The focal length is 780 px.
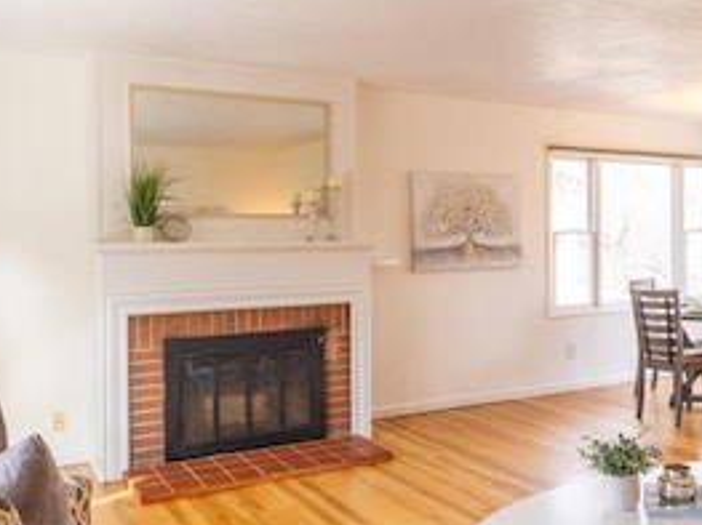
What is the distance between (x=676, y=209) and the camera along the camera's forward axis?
6.96m

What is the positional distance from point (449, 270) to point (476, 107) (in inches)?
51.0

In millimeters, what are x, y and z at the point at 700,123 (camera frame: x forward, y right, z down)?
(7002, 3366, -1335)

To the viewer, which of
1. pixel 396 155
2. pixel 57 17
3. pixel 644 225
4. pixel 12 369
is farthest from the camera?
pixel 644 225

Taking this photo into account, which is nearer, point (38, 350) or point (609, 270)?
point (38, 350)

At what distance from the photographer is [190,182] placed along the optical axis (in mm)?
4922

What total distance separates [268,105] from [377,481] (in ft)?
7.89

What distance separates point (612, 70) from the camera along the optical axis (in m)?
4.73

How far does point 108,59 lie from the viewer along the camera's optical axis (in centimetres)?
470

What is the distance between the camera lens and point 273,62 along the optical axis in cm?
484

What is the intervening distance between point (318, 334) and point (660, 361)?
97.0 inches

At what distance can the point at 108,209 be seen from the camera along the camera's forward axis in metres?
4.78

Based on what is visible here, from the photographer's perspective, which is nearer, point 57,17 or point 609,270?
point 57,17

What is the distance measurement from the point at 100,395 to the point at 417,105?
115 inches

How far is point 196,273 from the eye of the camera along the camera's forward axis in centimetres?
478

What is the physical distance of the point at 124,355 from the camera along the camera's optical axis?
4663 millimetres

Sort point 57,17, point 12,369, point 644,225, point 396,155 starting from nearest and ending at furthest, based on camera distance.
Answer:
point 57,17
point 12,369
point 396,155
point 644,225

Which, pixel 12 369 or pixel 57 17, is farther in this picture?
pixel 12 369

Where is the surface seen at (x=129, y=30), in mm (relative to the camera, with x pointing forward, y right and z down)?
(4151, -1092, -1193)

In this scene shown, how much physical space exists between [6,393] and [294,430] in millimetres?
1625

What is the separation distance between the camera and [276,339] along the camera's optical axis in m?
5.01

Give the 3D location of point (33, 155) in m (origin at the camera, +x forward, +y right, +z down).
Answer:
(4.75, -1.76, -0.62)

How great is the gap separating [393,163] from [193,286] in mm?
1795
